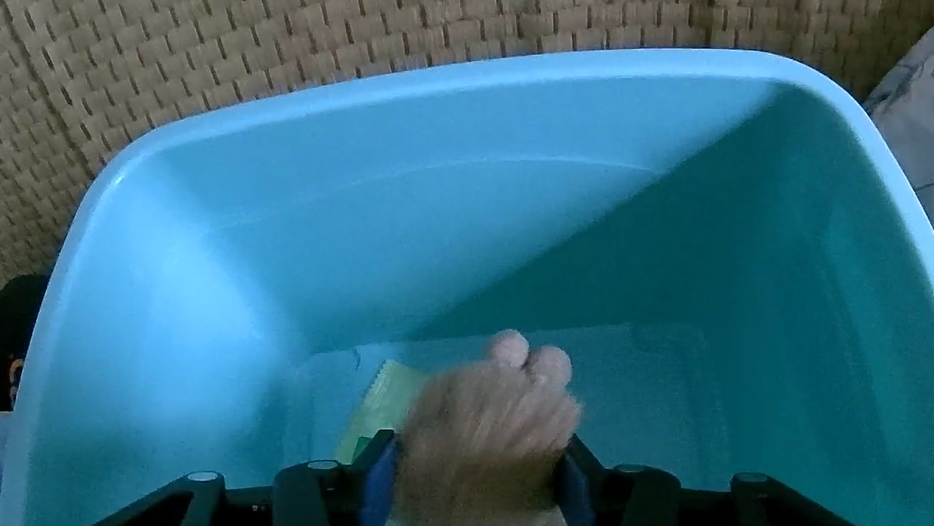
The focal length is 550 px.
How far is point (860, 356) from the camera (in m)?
0.14
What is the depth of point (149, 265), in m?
0.17
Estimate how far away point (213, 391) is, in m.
0.21
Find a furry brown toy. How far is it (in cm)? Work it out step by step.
Location: (486, 432)
Edge pixels: (403, 452), (552, 473)
Apparent span = √((552 − 403)² + (473 − 452)²) = 150 px
Physical span ≈ 3.7 cm
Distance from the camera = focal length × physical span ÷ apparent span = 550 × 3.7 ÷ 150 = 13.6 cm
